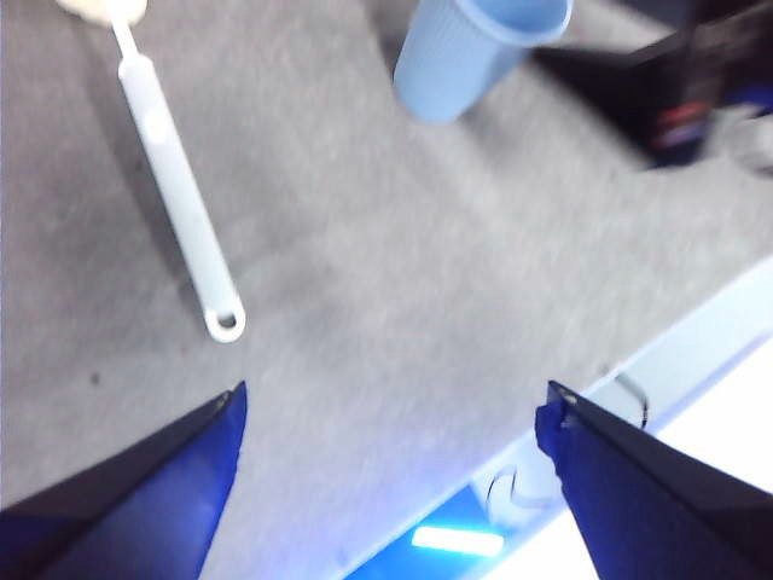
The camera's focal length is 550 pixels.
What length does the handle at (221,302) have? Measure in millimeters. 177 millimeters, roughly.
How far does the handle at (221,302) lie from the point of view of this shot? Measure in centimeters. That's 30.0 centimeters.
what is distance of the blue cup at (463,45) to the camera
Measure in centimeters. Looks like 31.5 centimeters.
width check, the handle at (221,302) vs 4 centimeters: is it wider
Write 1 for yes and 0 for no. 0
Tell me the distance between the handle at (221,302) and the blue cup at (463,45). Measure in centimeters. The distance is about 19.9 centimeters.
